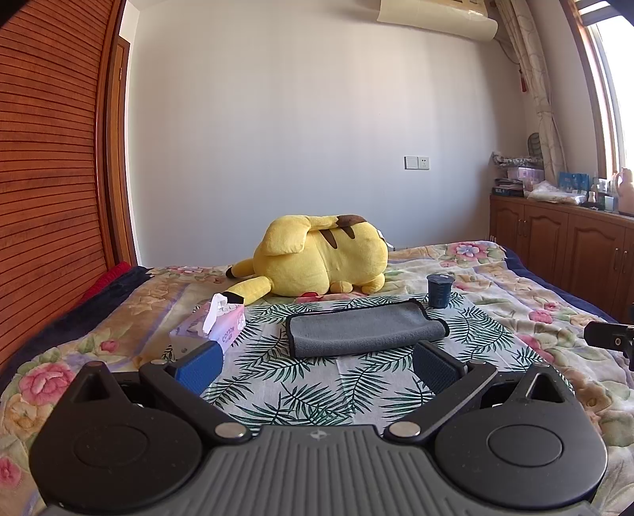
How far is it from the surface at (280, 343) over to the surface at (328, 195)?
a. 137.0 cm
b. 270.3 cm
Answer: a. 137.0 cm
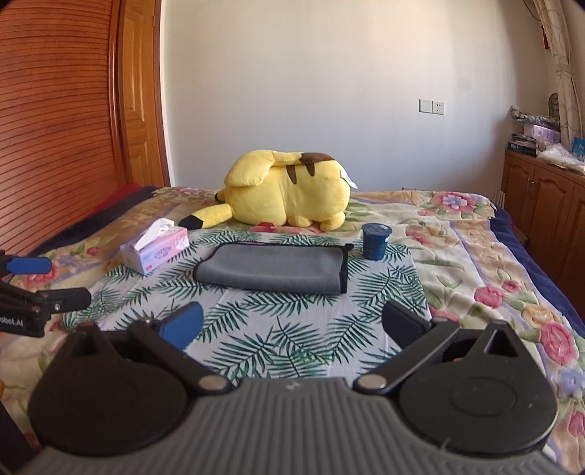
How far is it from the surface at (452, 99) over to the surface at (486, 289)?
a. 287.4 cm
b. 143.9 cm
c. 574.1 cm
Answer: b. 143.9 cm
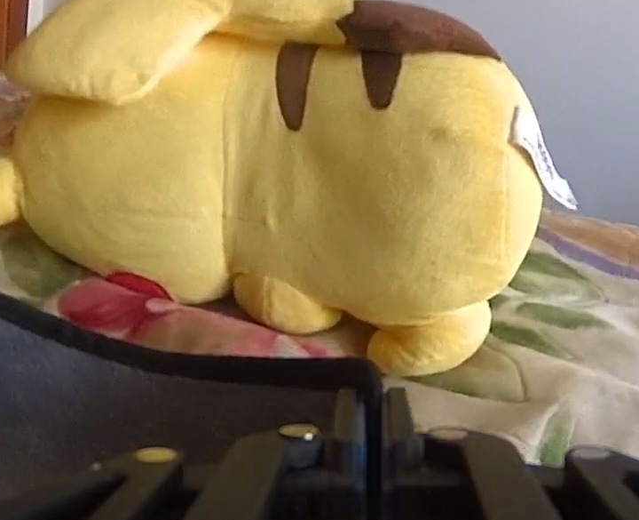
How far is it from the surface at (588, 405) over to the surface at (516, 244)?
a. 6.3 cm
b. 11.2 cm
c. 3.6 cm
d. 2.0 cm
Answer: b. 11.2 cm
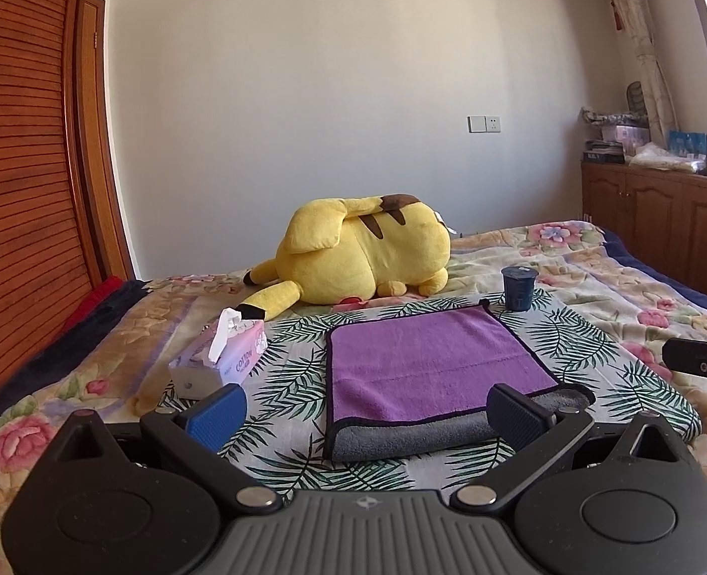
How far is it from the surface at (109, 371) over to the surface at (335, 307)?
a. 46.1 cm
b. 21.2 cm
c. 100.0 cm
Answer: a. 46.1 cm
